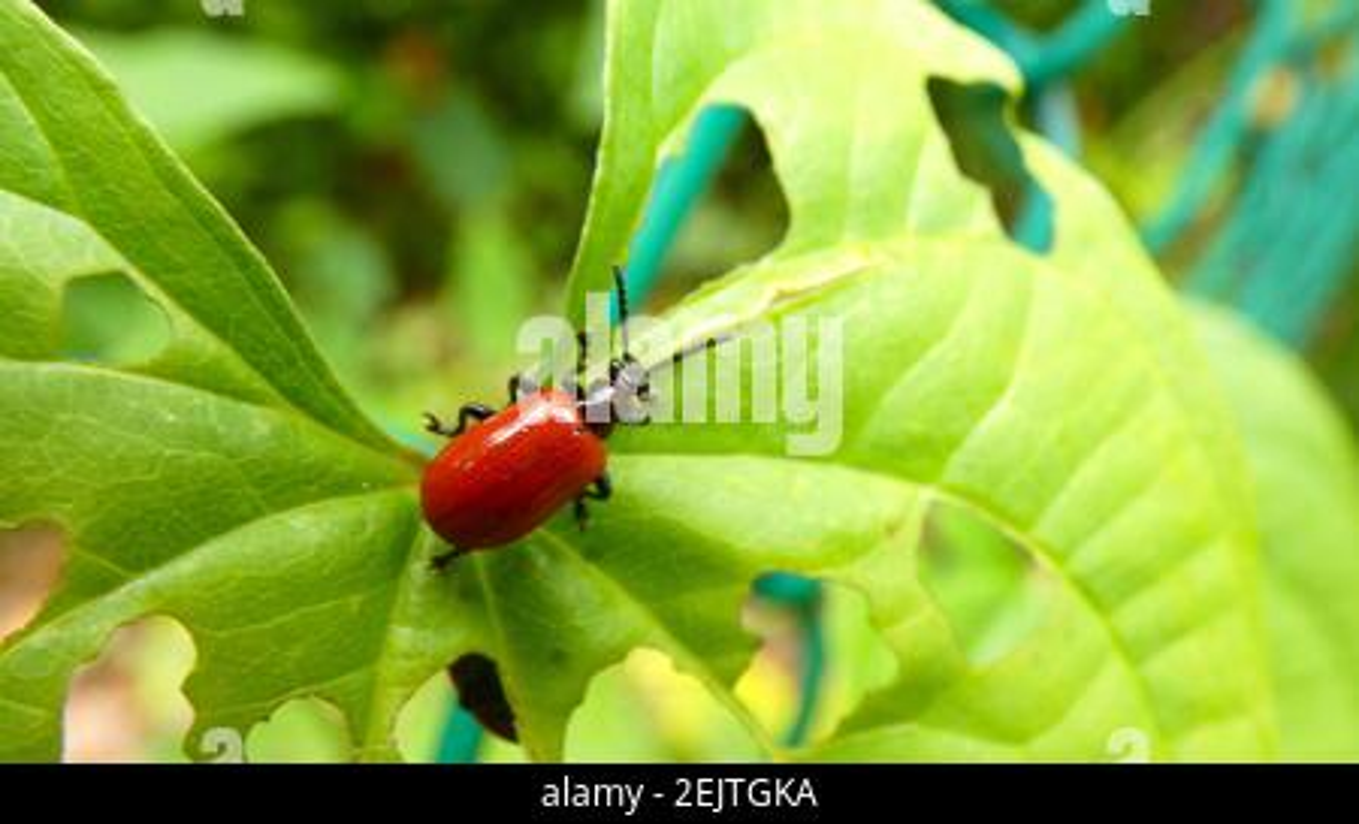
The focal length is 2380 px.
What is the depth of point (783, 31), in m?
0.077
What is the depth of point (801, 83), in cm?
7.7
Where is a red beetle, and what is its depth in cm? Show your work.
Position in the image: (533, 454)
Edge pixels: (436, 529), (714, 342)
Apparent size = sqrt((714 - 436)^2 + (529 - 342)^2) = 335 px
True size ≈ 1.0 cm
Depth = focal length * true size / apparent size = 2380 * 1.0 / 335 = 7.1 cm
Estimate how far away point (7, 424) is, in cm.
6.6
